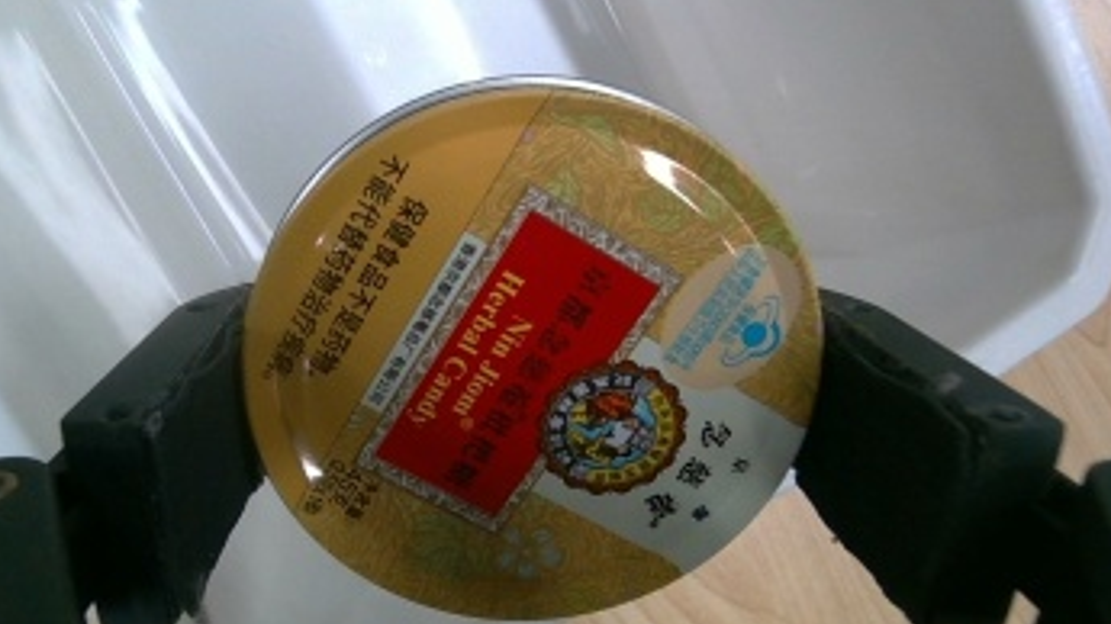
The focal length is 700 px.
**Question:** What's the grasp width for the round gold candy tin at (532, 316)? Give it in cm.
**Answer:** 6.0

